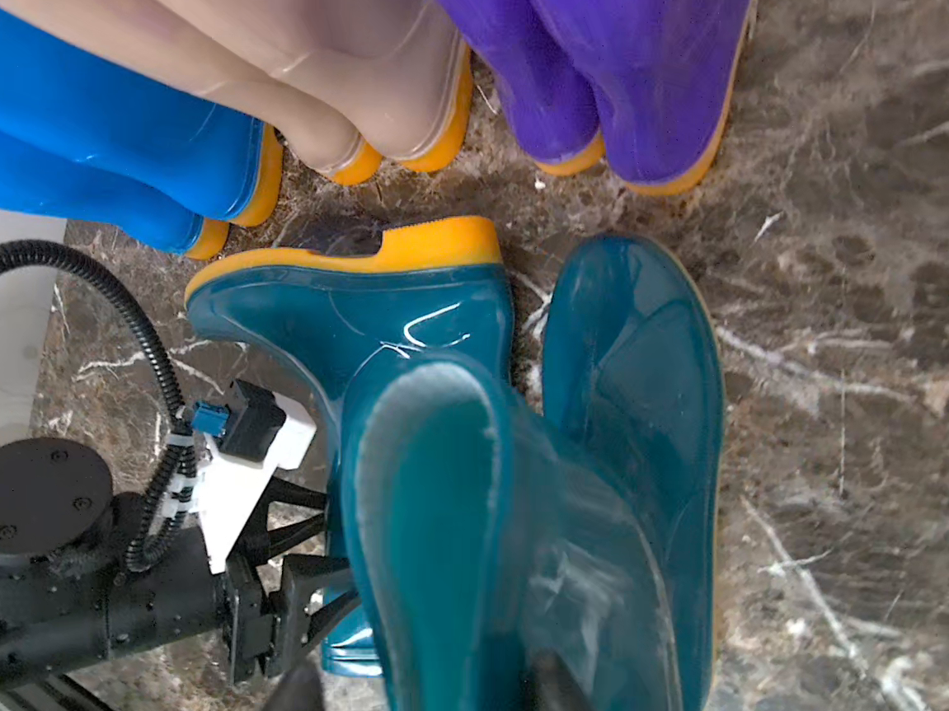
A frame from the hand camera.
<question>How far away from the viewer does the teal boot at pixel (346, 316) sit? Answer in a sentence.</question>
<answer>The depth is 0.358 meters.</answer>
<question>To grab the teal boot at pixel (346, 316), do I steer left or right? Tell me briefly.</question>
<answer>The teal boot at pixel (346, 316)? left.</answer>
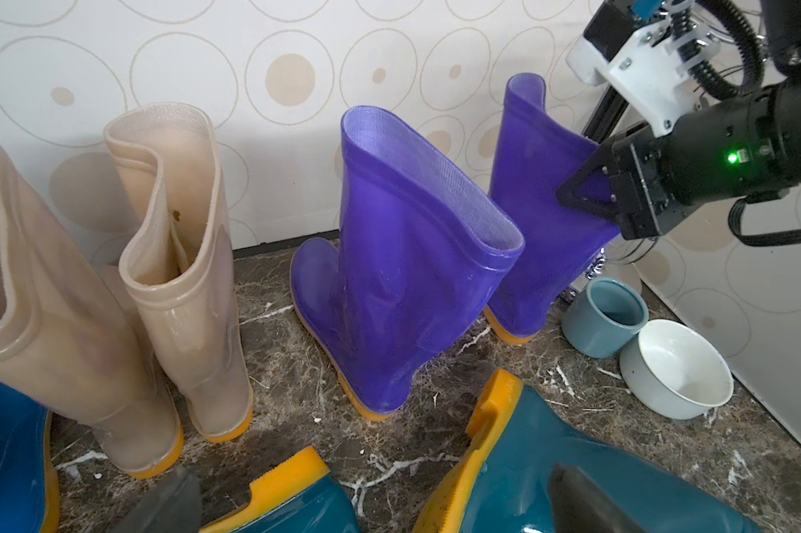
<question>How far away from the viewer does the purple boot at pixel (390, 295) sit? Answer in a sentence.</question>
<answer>The depth is 0.308 meters.</answer>
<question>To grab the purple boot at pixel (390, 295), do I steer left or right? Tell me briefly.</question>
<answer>The purple boot at pixel (390, 295)? right.</answer>
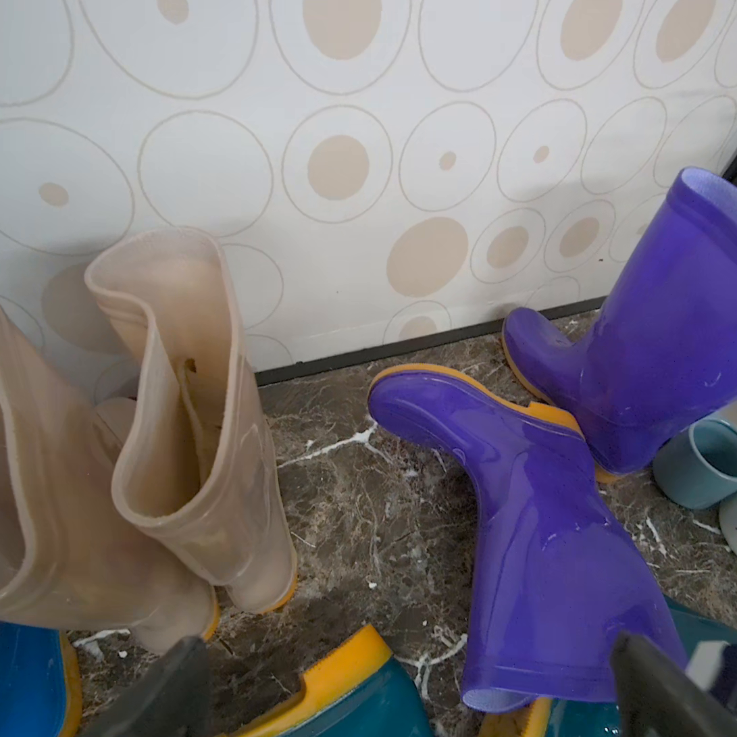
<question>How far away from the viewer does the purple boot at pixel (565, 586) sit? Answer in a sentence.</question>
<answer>The depth is 0.334 meters.</answer>
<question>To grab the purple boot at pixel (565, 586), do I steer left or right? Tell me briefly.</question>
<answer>The purple boot at pixel (565, 586)? right.</answer>
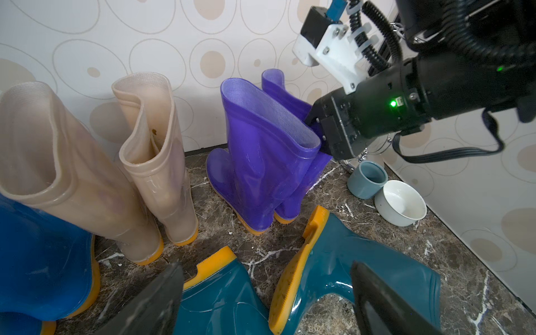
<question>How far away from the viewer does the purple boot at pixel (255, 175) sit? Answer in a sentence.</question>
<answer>The depth is 0.277 meters.</answer>
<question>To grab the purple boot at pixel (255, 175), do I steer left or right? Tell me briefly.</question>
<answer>The purple boot at pixel (255, 175)? left.</answer>
